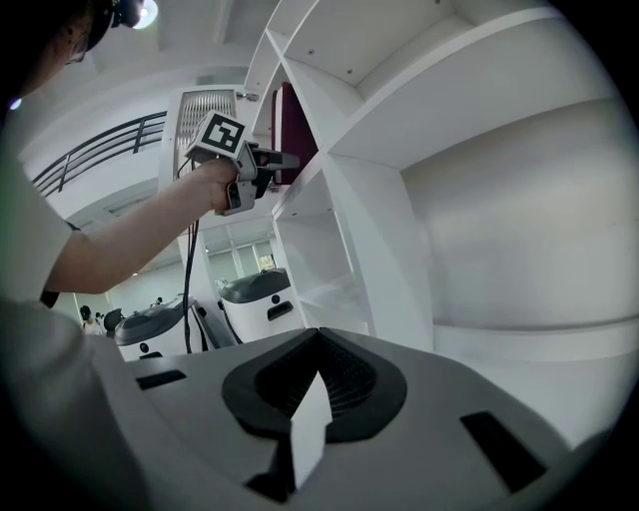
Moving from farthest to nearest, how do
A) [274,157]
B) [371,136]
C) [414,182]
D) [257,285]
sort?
[257,285] > [414,182] > [274,157] > [371,136]

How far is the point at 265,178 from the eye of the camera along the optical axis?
0.274 m

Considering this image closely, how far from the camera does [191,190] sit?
17.1 centimetres

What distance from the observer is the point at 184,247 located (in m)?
1.167

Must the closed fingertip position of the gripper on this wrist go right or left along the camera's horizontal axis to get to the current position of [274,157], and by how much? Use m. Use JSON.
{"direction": "left", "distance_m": 0.073}

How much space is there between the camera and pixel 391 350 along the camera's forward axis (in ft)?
0.229

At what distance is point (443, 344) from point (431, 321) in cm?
9.8

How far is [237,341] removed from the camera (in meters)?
0.813

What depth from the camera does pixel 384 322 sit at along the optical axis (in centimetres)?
21.8

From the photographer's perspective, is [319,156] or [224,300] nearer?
[319,156]

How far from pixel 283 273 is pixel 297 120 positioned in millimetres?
839

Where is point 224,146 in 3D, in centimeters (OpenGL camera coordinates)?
(-13.6, 15.5, -16.8)

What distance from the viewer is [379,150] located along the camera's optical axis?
0.690 feet

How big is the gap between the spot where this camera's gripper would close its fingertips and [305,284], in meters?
0.345

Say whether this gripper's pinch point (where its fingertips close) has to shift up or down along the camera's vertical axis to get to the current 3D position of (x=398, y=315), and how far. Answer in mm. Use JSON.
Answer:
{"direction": "down", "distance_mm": 59}

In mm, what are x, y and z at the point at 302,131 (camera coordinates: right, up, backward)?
(-33, 242, -248)

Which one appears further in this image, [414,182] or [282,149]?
[414,182]

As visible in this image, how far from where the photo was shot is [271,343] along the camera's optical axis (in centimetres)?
8.1

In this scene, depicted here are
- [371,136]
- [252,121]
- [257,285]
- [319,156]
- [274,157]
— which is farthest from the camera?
[257,285]

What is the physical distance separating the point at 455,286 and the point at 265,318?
867 mm

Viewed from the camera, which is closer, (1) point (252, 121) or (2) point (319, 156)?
(2) point (319, 156)

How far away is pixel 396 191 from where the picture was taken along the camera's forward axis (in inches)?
11.15

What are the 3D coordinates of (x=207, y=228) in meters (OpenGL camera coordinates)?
(-0.289, 0.067, -0.335)

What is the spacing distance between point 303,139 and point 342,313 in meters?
0.347

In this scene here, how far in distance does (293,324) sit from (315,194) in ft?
2.714

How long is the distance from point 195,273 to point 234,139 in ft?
4.907

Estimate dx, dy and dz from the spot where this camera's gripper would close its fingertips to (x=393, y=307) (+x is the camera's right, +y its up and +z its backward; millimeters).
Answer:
(135, -40, -127)
